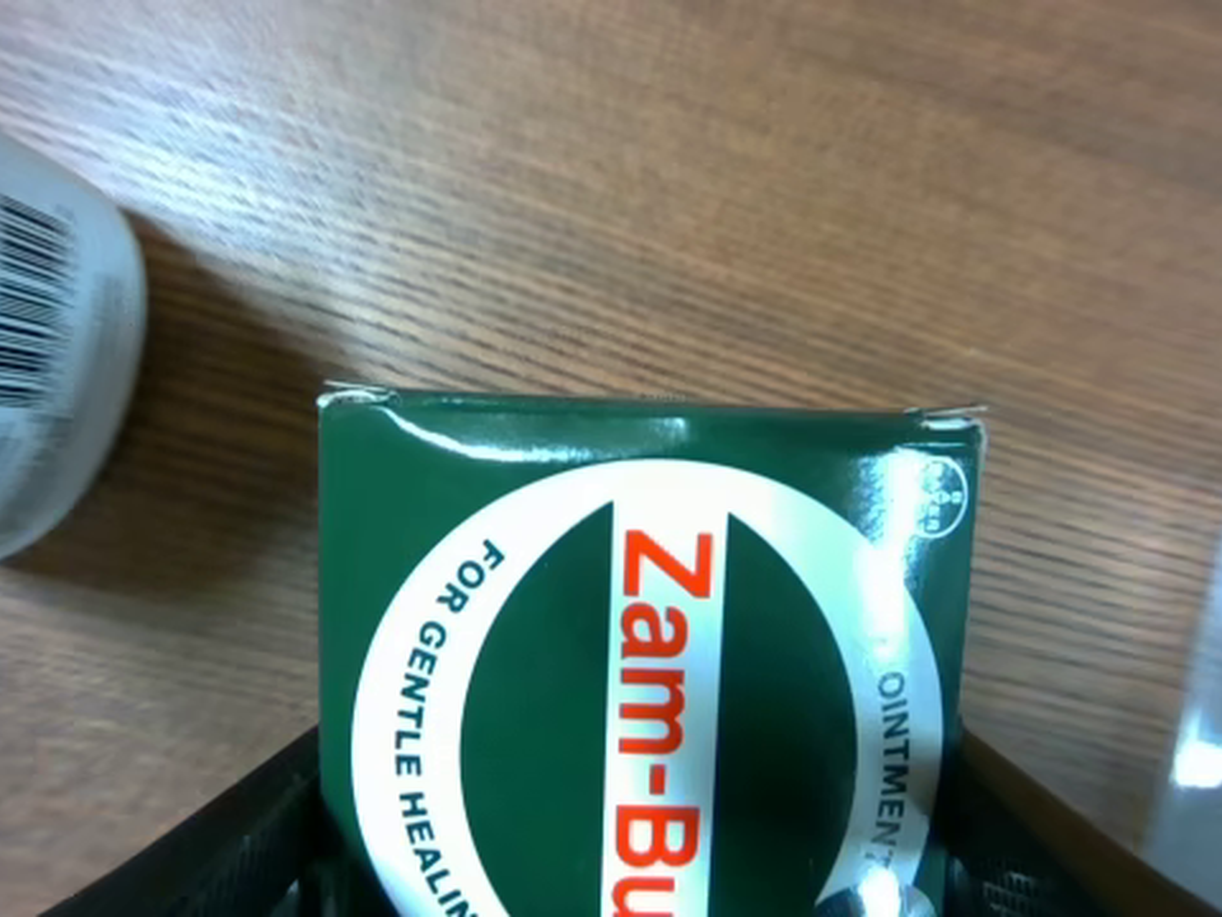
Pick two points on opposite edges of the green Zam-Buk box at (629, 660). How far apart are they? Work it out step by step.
Actual span ≈ 5.8 cm
Edge pixels: (322, 648), (958, 674)
Apparent span = √((958 - 322)² + (674 - 648)²) = 637 px
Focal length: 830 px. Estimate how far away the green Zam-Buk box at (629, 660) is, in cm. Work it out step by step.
Distance = focal length × actual span / apparent span = 830 × 5.8 / 637 = 7.6 cm
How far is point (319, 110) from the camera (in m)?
0.139
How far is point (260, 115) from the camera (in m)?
0.138
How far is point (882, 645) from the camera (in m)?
0.075
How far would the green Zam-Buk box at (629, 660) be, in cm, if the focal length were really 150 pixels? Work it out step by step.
Distance = focal length × actual span / apparent span = 150 × 5.8 / 637 = 1.4 cm
